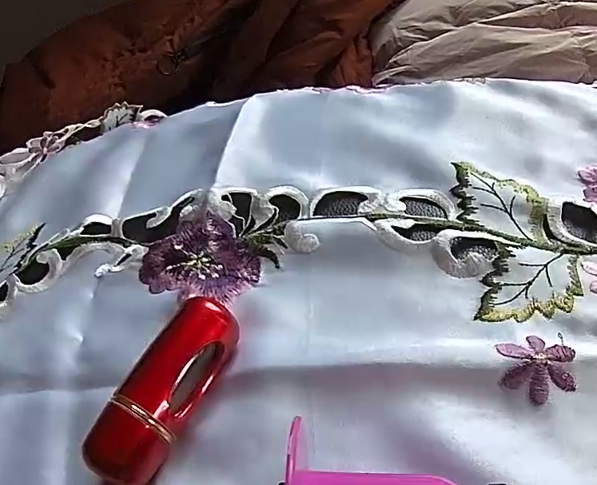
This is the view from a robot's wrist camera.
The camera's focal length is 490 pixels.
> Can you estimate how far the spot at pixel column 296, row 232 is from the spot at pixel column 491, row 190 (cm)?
9.1 centimetres
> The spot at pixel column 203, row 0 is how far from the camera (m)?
0.568 metres
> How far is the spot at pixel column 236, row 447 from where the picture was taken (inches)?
6.0 inches
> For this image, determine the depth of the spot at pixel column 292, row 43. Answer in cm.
48.8 centimetres
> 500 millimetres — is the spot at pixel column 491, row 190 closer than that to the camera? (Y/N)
Y
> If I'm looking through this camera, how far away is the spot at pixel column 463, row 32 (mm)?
406 millimetres
